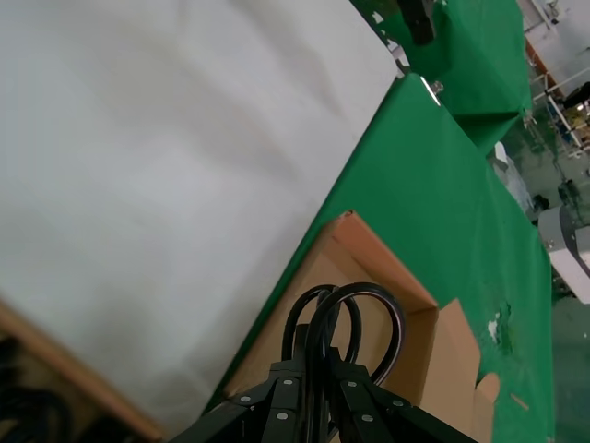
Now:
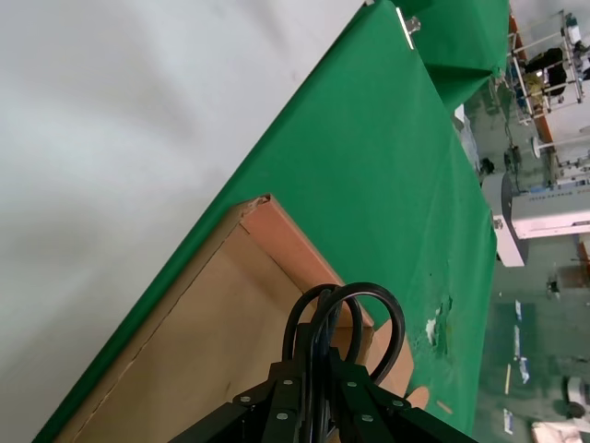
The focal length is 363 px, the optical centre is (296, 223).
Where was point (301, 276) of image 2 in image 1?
[380, 272]
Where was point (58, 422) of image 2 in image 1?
[248, 343]
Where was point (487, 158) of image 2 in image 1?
[539, 194]
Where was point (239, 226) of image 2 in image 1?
[332, 238]
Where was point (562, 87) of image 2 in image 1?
out of view
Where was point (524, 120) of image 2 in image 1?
[573, 153]
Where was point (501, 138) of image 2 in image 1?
[551, 174]
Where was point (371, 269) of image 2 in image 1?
[431, 273]
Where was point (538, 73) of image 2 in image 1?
[579, 106]
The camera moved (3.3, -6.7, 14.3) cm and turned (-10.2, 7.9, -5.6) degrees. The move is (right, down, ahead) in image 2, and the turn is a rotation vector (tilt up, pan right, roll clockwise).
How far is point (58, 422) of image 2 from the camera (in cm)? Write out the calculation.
Same point in image 1: (248, 343)
Lens distortion: small
With the camera's turn undone = (248, 343) rotated by (10.2, -7.9, 5.6) degrees = (190, 270)
Disparity in y = 270 − 422 = -152 px
Pixels from centre = 270 − 223 = 47 px
Depth = (focal length × move down − pixels from centre × move ahead) ÷ disparity = (363 × (-6.7) − 47 × 14.3) ÷ (-152) = (-2432.1 − 672.1) ÷ (-152) = -3104.2 ÷ (-152) = 20.4 cm
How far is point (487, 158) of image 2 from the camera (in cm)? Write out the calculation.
Same point in image 1: (539, 194)
Lens distortion: small
With the camera's turn undone = (539, 194) rotated by (10.2, -7.9, 5.6) degrees = (481, 153)
Disparity in x = 481 − 487 = -6 px, too small to triangulate
Depth by eye ≈ 350.6 cm
